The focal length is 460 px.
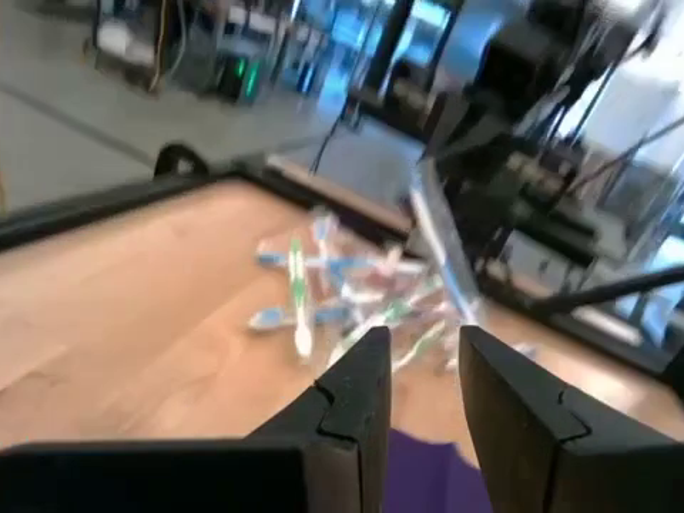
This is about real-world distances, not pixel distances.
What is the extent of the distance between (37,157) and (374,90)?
6.591ft

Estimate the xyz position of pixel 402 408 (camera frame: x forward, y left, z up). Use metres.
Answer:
(0.391, -0.052, -0.130)

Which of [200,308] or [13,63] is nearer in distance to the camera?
[200,308]

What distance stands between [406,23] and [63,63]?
12.332ft

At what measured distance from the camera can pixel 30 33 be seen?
166.07 inches

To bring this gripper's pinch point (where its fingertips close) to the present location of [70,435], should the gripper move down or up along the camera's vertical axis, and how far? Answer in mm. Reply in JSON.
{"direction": "down", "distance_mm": 82}

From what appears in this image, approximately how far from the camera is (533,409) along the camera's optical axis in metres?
0.06

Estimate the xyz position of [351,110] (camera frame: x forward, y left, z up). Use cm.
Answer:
(121.4, -2.6, 38.2)

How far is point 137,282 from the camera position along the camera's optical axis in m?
0.41

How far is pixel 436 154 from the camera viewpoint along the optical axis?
1.120ft

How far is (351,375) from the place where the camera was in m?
0.08

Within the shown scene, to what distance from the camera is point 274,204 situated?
683 mm

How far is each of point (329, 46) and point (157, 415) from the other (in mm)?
5117

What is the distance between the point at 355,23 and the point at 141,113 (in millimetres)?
2379

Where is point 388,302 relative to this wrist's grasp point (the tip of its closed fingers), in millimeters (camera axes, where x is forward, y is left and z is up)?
(394, -32, -31)

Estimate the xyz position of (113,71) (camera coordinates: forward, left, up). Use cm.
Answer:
(419.7, 199.2, 161.4)

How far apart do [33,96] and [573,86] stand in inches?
139.32

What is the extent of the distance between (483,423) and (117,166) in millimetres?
2910

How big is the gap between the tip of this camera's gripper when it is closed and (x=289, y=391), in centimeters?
27.7

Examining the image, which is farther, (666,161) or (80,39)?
(80,39)

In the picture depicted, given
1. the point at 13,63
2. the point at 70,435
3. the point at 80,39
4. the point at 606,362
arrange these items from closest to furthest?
1. the point at 70,435
2. the point at 606,362
3. the point at 13,63
4. the point at 80,39

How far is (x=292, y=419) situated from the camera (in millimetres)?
64

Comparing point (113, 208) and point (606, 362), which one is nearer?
point (113, 208)

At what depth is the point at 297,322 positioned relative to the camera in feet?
1.37

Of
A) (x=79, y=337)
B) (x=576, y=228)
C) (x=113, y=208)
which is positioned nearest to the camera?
(x=79, y=337)

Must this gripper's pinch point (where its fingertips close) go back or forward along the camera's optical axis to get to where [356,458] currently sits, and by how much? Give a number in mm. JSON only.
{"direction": "back", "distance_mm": 52}

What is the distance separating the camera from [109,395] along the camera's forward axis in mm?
306
